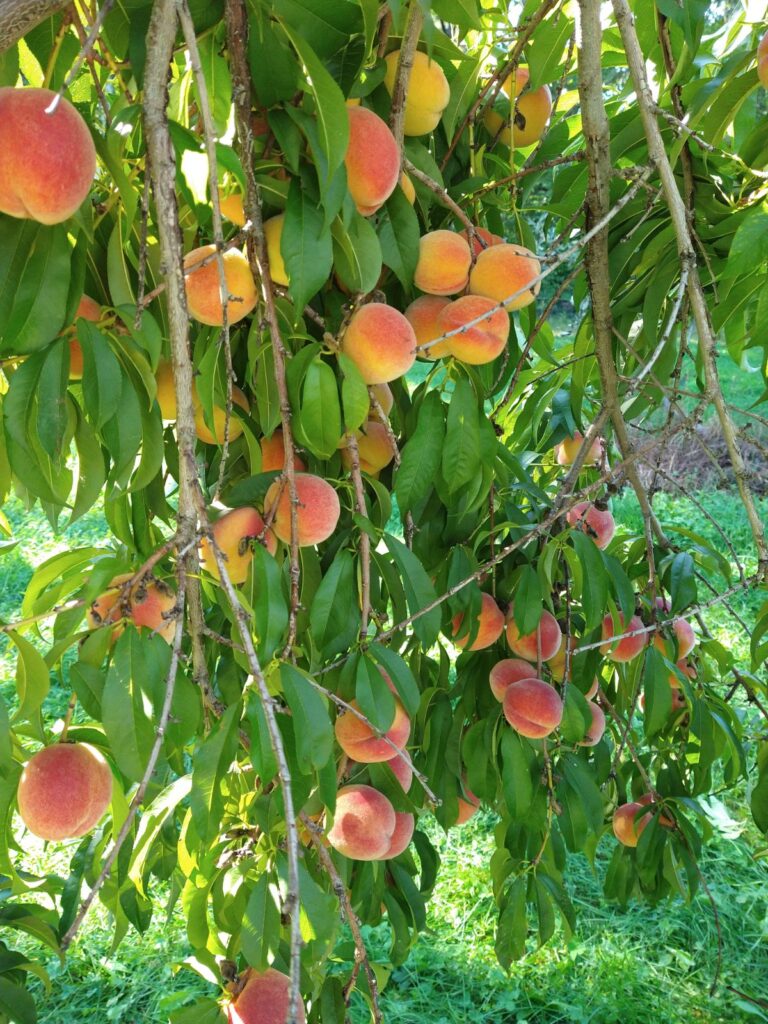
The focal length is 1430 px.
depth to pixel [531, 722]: 112.3 centimetres.
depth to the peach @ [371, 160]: 91.7 centimetres.
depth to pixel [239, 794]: 101.0 centimetres.
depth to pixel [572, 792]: 120.1 centimetres.
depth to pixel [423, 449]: 101.9 centimetres.
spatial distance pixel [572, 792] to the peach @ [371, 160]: 56.5 centimetres.
